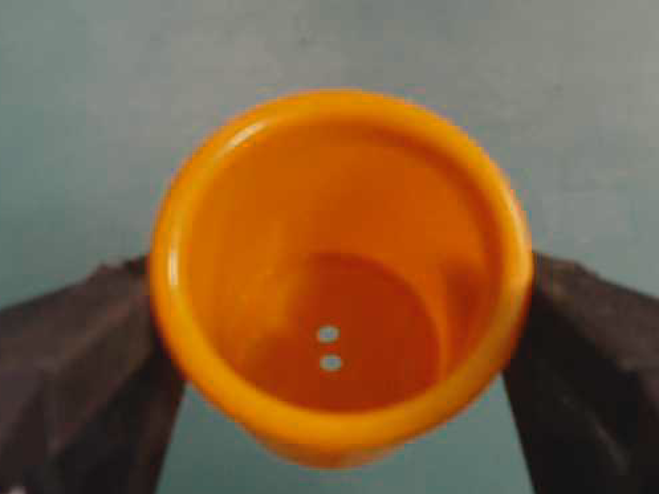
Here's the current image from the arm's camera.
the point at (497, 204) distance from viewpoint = 5.0 inches.
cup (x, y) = (341, 273)
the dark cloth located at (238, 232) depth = Dark cloth not found.
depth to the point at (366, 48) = 11.1 inches.
